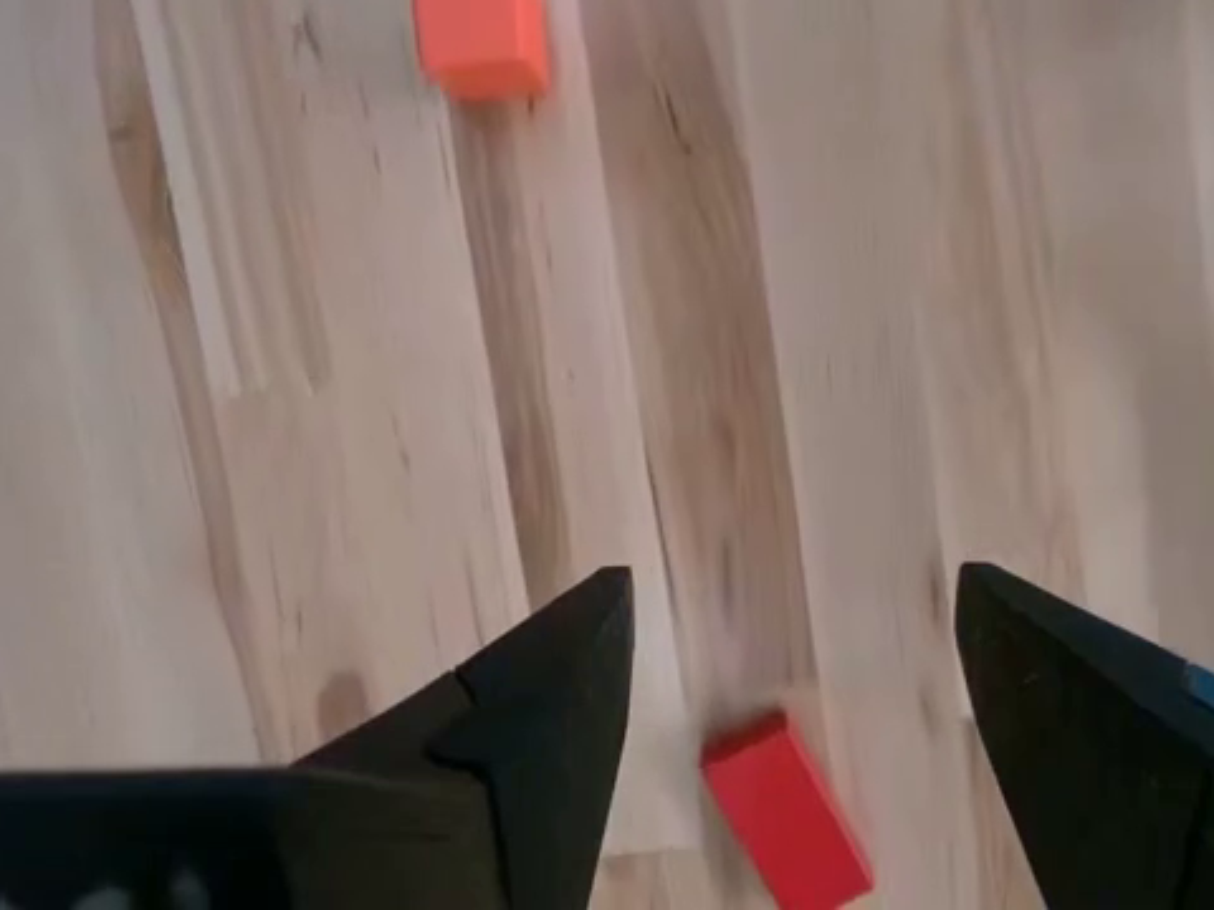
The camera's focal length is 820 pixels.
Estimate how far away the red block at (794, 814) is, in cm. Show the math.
Real span: about 3.2 cm
Edge pixels: (743, 844), (831, 794)
Apparent span = sqrt((831 - 743)^2 + (844 - 794)^2) = 101 px
Distance = focal length * real span / apparent span = 820 * 3.2 / 101 = 26.0 cm
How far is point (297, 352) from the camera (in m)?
0.252
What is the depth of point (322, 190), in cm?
24.8
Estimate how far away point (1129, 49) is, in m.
0.245
